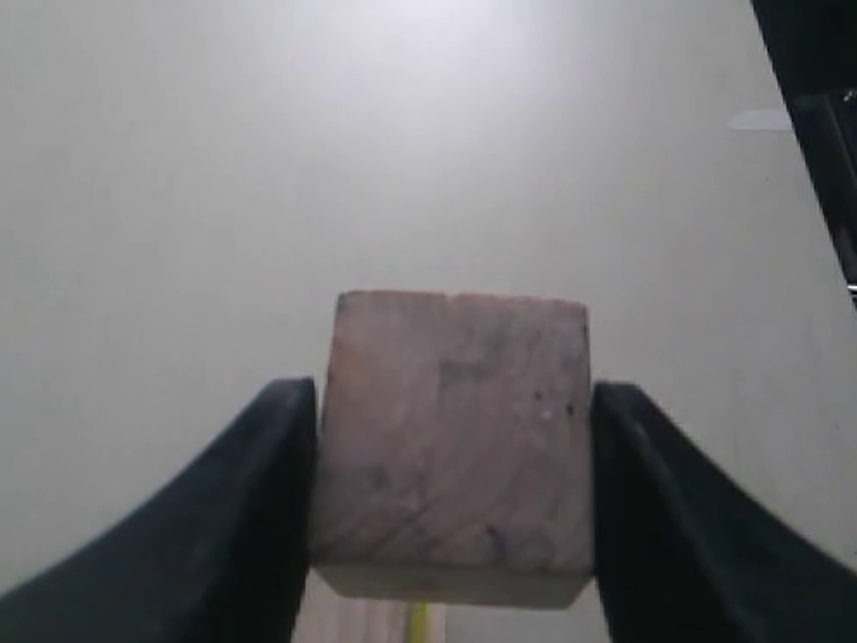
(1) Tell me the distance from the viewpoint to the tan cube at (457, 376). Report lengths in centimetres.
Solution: Approx. 11.4 centimetres.
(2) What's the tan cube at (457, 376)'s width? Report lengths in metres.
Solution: Approx. 0.034 metres.
